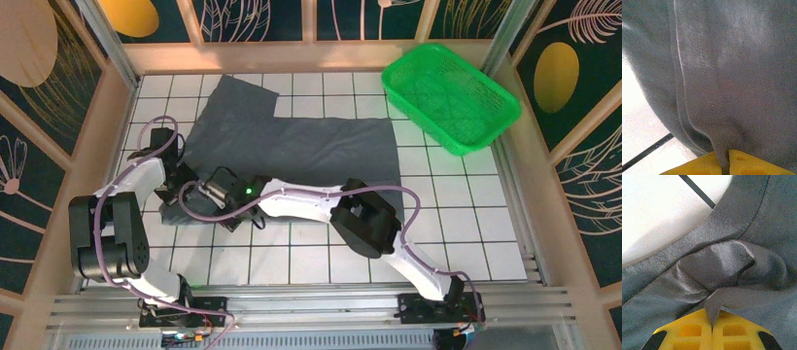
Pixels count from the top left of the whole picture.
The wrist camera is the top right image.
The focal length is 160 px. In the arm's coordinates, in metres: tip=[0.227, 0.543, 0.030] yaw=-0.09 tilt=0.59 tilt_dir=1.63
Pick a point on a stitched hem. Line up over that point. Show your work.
Stitched hem: at (687, 80)
Spot straight below the gripper: (727, 156)
Error right in the picture ≈ -0.023 m
Error up in the picture ≈ 0.048 m
Picture right, in the arm's axes = (cos(yaw), sin(yaw)) = (cos(-0.09), sin(-0.09)) = (0.996, -0.090)
Picture up, in the arm's axes = (-sin(yaw), cos(yaw)) = (0.090, 0.996)
Move = error right × picture right + error up × picture up = -0.023 × (0.996, -0.090) + 0.048 × (0.090, 0.996) = (-0.019, 0.050) m
Goal = tip + move = (0.227, 0.543) + (-0.019, 0.050) = (0.208, 0.593) m
Length of the move = √((-0.019)² + 0.050²) = 0.053 m
Lined up already (within 0.02 m)? 0.053 ≥ 0.02, so no
